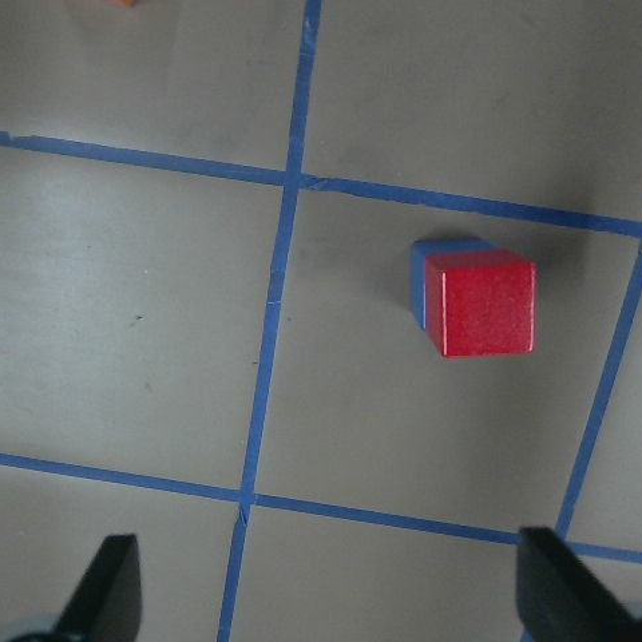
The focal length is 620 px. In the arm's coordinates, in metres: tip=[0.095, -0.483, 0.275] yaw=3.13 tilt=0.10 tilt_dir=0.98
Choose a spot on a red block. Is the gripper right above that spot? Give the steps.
Red block: at (482, 290)
Where the gripper would land: (318, 324)
Offset right in the image ~ 0.086 m
Offset up in the image ~ 0.038 m
Image right, in the arm's axes = (cos(yaw), sin(yaw)) = (cos(3.13), sin(3.13)) = (-1.000, 0.012)
Image up, in the arm's axes = (-sin(yaw), cos(yaw)) = (-0.012, -1.000)
Move = offset right * image right + offset up * image up = 0.086 * (-1.000, 0.012) + 0.038 * (-0.012, -1.000) = (-0.086, -0.037) m
Target = tip + move = (0.095, -0.483) + (-0.086, -0.037) = (0.009, -0.520) m
Length of the move = sqrt((-0.086)**2 + (-0.037)**2) = 0.094 m
Lined up (within 0.02 m)? 0.094 >= 0.02, so no
